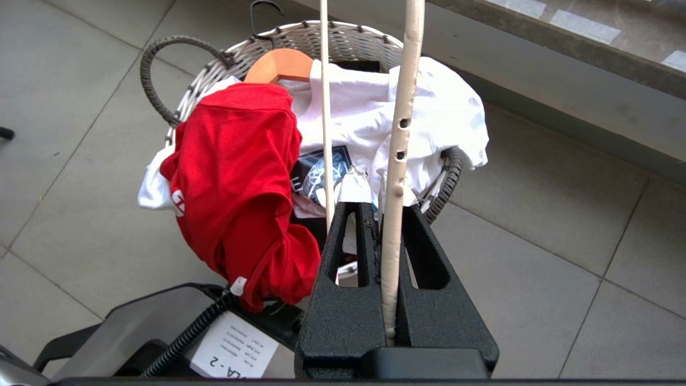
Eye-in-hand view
Taking depth into account, what's the distance between the spot at pixel (238,162) and the spot at pixel (206,98)?
Answer: Just about 98mm.
I need to know: is the spot at pixel (201,116) over 200mm from the camera? Write 1 for yes and 0 for no.
Answer: 1
For the spot at pixel (238,162) and the spot at pixel (113,176), whose distance to the camera is larger?
Answer: The spot at pixel (113,176) lies farther out.
Okay, the spot at pixel (58,99) versus the spot at pixel (103,330): which one's closer to the camera?
Answer: the spot at pixel (103,330)
For this image, determine the depth of the spot at pixel (62,197).
Answer: About 862mm from the camera.
What's the depth to the spot at pixel (206,98)?
Answer: Looks like 397mm.
How much is the distance from the spot at pixel (62,197) to the spot at pixel (103,330)?
Answer: Looks like 508mm.
